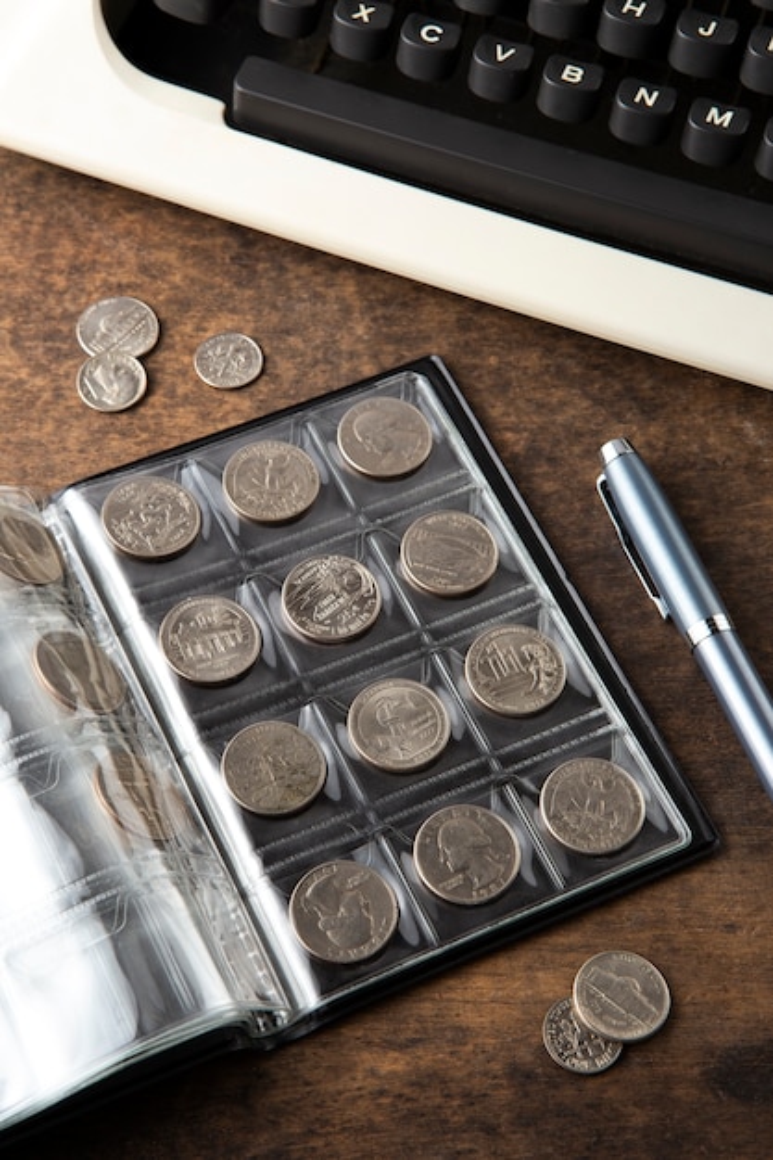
1. The pen clip at pixel <631, 547> is how far from the camera?
Looks like 54.9 centimeters.
2. Next, the distance between the stack of coins at pixel <607, 1012> and the pen clip at pixel <631, 547>.
Looks like 11.6 centimeters.
3. How far off is the silver coin at pixel <343, 912> from whoever took this picture?
49.9 centimeters.
4. Guess how far the stack of coins at pixel <607, 1012> is from the lens.
It's about 49.6 centimeters away.
5. What distance separates the silver coin at pixel <343, 912> from the point at <597, 438>?
Best guess: 14.2 centimeters.
6. How far into the scene is the point at <603, 356>, counting from the camera?
Roughly 57.6 centimeters from the viewpoint.
7. What distance is there between the point at <238, 640> and the point at <171, 264>?
Looks like 11.4 centimeters.
